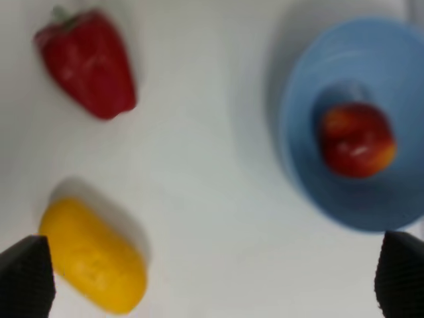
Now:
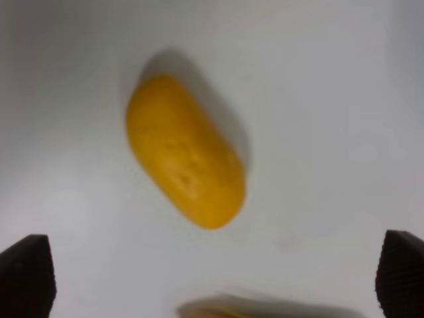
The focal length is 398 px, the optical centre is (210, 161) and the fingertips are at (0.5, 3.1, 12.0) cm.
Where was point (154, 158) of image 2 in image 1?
[65, 263]
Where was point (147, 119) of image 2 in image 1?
[57, 234]
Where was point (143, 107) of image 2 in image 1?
[52, 225]
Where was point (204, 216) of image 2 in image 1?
[113, 303]
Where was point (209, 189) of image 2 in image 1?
[112, 279]
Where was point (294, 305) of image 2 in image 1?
out of view
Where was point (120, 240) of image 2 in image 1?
out of view
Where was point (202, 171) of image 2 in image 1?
[104, 266]
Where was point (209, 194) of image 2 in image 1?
[113, 283]
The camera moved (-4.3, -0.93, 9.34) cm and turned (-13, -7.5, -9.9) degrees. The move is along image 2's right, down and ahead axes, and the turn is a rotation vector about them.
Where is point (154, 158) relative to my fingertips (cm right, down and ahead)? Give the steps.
In image 1: (65, 263)
Lens distortion: small
With the camera's turn undone = (65, 263) rotated by (13, 7.5, 9.9) degrees = (118, 149)
Shift in x = 118 - 154 = -36 px
Pixels from centre = 118 - 210 = -92 px
Depth = (focal length * move right - pixels from centre * move ahead) / shift = (398 * (-4.3) - (-92) * 9.34) / (-36) = (-1711.4 - (-859.28)) / (-36) = -852.12 / (-36) = 23.7 cm
Right of the camera = (x - centre x) * depth / focal length = (154 - 210) * 23.7 / 398 = -3.3 cm
Down from the camera = (y - centre y) * depth / focal length = (158 - 161) * 23.7 / 398 = -0.2 cm
From the fingertips = (right, down, depth) - fingertips = (-3.3, -0.2, 23.7) - (0.5, 3.1, 12.0) = (-3.8, -3.3, 11.7) cm
If I closed now, would that point be between the fingertips? no
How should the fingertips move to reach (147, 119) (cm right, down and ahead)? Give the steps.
In image 1: (57, 234)
Lens distortion: small
With the camera's turn undone = (57, 234) rotated by (13, 7.5, 9.9) degrees = (113, 120)
Shift in x = 113 - 147 = -34 px
Pixels from centre = 113 - 210 = -97 px
Depth = (focal length * move right - pixels from centre * move ahead) / shift = (398 * (-4.3) - (-97) * 9.34) / (-34) = (-1711.4 - (-905.98)) / (-34) = -805.42 / (-34) = 23.7 cm
Right of the camera = (x - centre x) * depth / focal length = (147 - 210) * 23.7 / 398 = -3.8 cm
Down from the camera = (y - centre y) * depth / focal length = (119 - 161) * 23.7 / 398 = -2.5 cm
From the fingertips = (right, down, depth) - fingertips = (-3.8, -2.5, 23.7) - (0.5, 3.1, 12.0) = (-4.3, -5.6, 11.7) cm
If I closed now, would that point be between the fingertips? no
